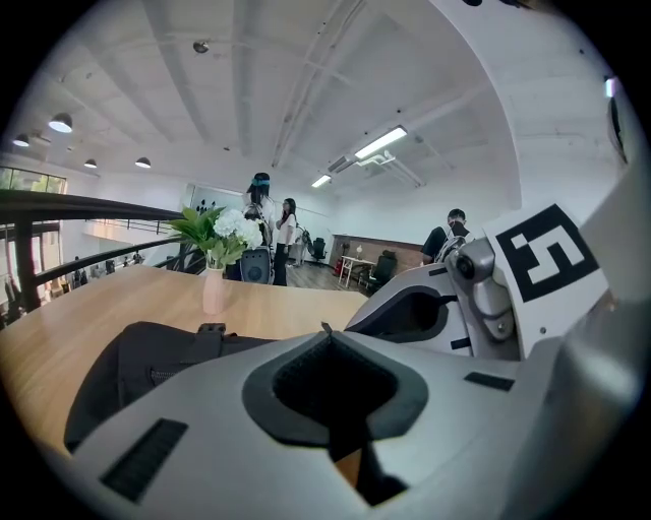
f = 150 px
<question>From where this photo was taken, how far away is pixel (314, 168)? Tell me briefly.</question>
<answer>The camera is 4.56 m from pixel (314, 168).</answer>
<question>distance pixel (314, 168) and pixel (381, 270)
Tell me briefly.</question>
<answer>Around 3.80 m, point to point.</answer>
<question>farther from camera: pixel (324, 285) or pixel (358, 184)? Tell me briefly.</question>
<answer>Pixel (358, 184).</answer>
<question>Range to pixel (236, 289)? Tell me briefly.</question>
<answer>Somewhere near 0.54 m.</answer>
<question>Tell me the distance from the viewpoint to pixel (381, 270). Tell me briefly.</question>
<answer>3.56 m, roughly.</answer>
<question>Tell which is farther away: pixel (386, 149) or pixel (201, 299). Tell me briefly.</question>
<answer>I'd go with pixel (386, 149).</answer>
